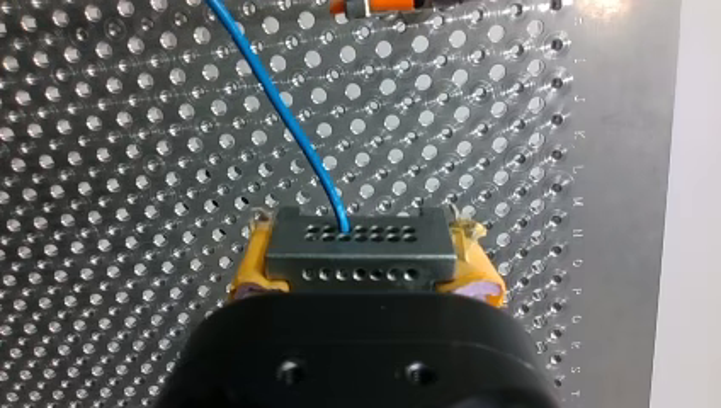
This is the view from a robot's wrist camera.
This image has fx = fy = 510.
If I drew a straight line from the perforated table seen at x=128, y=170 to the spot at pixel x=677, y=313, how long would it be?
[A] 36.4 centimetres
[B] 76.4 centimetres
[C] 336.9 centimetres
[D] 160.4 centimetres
A
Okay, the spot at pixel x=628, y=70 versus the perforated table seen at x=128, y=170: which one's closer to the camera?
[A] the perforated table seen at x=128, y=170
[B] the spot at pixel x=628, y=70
B
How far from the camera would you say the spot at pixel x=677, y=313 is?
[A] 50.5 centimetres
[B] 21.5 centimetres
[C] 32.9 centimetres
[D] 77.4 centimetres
C
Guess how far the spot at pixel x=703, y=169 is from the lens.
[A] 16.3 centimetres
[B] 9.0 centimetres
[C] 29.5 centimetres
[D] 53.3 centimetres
C
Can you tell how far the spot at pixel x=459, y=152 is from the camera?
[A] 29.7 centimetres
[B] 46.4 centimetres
A
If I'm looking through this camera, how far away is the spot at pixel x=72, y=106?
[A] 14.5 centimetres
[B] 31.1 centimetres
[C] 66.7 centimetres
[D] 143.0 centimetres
B
